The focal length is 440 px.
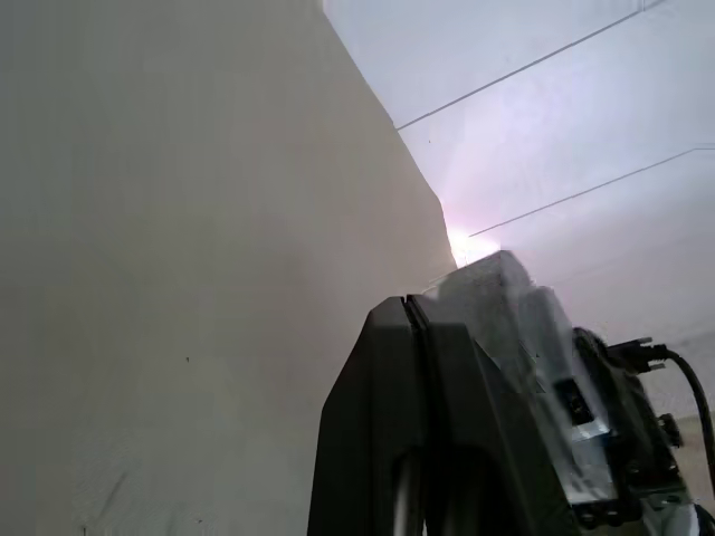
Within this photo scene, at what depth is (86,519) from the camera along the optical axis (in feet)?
0.368

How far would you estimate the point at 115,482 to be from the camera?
0.401 ft

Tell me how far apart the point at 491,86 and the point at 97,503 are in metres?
0.816

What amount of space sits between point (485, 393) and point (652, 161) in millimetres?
1022

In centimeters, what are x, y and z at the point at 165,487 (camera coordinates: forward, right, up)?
(13.6, -5.8, -6.6)

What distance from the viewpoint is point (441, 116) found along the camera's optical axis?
2.622 ft

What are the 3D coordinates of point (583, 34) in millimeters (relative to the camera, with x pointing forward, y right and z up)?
(707, 371, 392)

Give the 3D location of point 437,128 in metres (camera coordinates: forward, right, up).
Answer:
(0.819, 0.152, 0.271)

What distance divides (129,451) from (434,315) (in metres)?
0.103

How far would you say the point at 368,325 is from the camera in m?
0.079

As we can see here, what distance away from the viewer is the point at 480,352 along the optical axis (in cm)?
7.4

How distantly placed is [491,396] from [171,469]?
117mm

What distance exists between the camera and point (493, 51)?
0.730m

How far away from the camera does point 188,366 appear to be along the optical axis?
0.531 feet

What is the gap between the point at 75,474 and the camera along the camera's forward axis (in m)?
0.113

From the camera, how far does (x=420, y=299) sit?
0.094m
